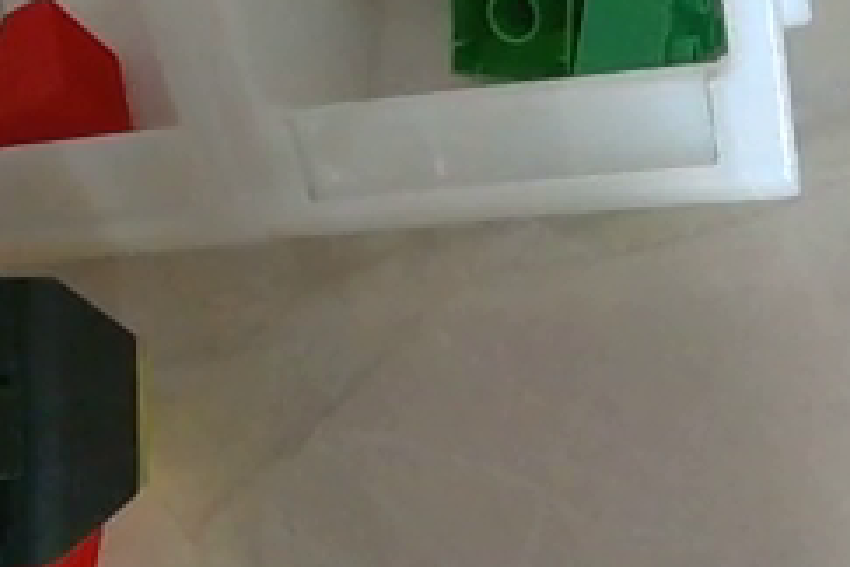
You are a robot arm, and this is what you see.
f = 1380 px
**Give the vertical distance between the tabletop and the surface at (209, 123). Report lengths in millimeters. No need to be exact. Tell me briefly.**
The surface at (209, 123) is 51 millimeters above the tabletop.

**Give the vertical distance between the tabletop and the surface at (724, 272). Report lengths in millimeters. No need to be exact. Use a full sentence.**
Measured up from the tabletop, the surface at (724, 272) is at 0 millimeters.

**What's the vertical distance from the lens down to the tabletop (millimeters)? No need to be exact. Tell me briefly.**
The lens's height over the tabletop is 280 millimeters.

